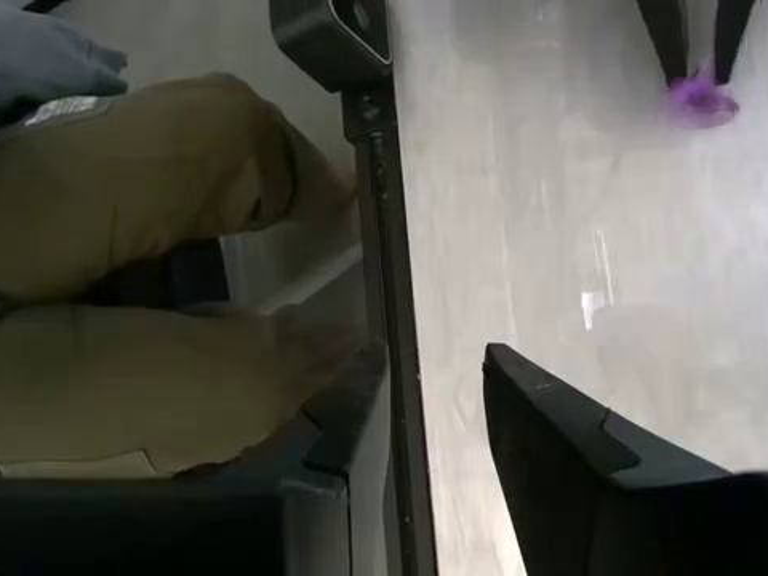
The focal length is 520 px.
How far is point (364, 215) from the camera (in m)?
0.212
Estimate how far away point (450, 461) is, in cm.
19.1
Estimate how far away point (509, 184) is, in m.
0.191
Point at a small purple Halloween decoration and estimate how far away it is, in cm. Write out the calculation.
Location: (706, 109)
Opposite edges: (689, 76), (713, 127)
Size in the image = √((713 - 689)² + (127 - 76)²) = 56 px
True size ≈ 1.8 cm
Distance from the camera = focal length · true size / size in the image = 520 · 1.8 / 56 = 16.7 cm
